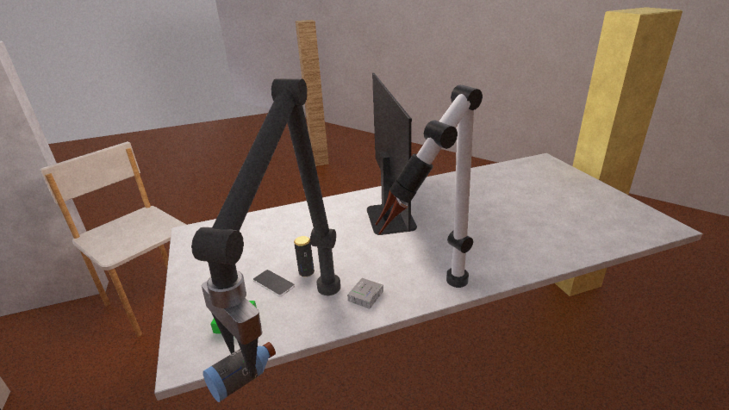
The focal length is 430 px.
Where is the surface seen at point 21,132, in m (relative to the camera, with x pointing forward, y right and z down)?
(2.001, -1.613, -0.342)

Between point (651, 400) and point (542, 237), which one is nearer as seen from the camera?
point (542, 237)

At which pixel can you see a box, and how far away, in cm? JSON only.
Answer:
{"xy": [365, 293], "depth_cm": 129.0}

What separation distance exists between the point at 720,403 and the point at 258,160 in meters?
2.083

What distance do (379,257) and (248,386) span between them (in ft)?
3.082

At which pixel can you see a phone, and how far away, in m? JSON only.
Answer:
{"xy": [273, 282], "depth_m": 1.383}

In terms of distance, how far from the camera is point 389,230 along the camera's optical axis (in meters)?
1.620

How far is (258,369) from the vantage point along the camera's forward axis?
0.833 m

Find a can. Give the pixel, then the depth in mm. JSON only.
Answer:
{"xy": [304, 256], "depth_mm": 1369}

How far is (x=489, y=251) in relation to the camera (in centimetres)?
148.9

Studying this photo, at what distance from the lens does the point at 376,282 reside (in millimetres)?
1330

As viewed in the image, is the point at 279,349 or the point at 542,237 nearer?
the point at 279,349

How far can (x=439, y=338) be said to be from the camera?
6.852ft

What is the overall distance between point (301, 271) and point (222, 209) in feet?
2.311

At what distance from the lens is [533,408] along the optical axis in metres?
1.740

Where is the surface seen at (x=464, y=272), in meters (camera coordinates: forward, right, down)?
(1.342, 0.317, 0.214)

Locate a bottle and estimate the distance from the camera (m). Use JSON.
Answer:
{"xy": [234, 371], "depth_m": 0.805}

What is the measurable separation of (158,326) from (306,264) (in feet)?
4.351

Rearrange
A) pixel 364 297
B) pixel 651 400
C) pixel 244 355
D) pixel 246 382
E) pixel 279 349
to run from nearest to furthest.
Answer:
pixel 244 355 < pixel 246 382 < pixel 279 349 < pixel 364 297 < pixel 651 400

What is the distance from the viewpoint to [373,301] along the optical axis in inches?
50.46

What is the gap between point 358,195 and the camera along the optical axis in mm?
1901
